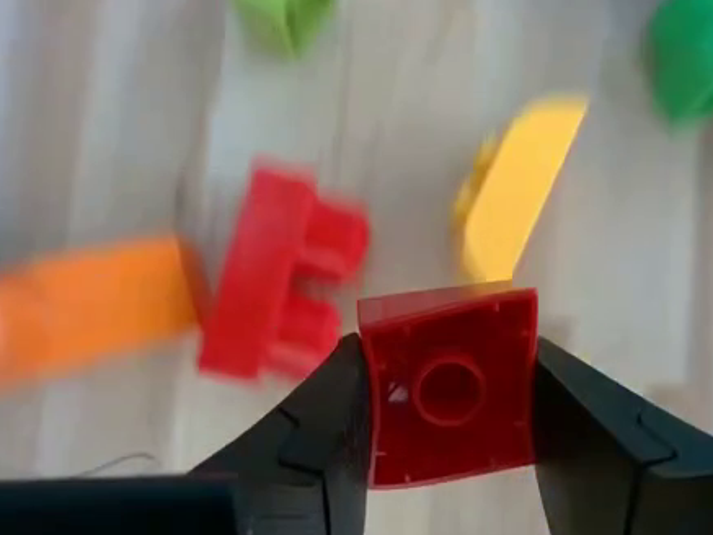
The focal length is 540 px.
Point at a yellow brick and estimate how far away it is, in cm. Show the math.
Location: (514, 186)
Endpoints: (473, 165), (548, 199)
Span in the image = √((548 − 473)² + (199 − 165)²) = 82 px
Actual span ≈ 2.5 cm
Depth = focal length × actual span ÷ span in the image = 540 × 2.5 ÷ 82 = 16.5 cm
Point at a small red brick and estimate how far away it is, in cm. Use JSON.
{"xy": [444, 387], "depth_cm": 9.4}
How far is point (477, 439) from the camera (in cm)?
9.5
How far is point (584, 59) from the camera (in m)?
0.20
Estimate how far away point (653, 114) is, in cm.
19.7
